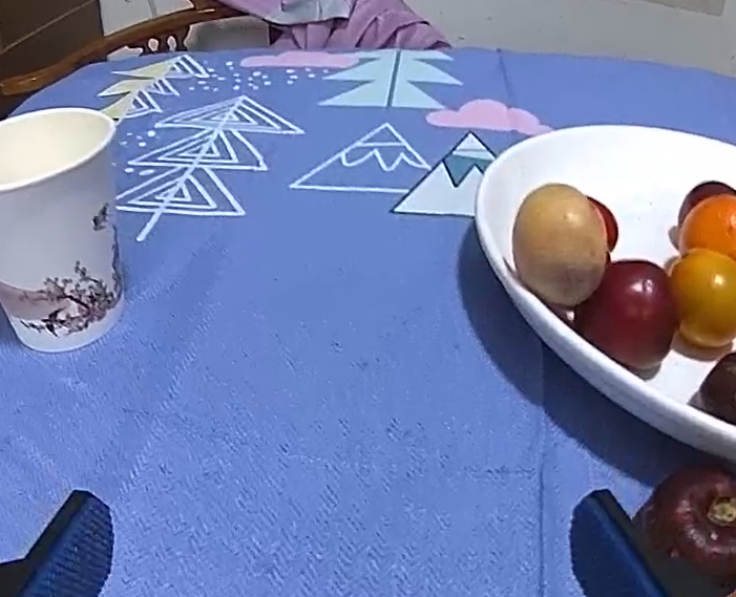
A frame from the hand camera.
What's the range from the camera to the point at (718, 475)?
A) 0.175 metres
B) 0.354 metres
A
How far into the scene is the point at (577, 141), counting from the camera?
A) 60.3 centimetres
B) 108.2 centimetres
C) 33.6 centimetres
C
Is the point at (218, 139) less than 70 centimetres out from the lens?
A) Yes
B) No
A
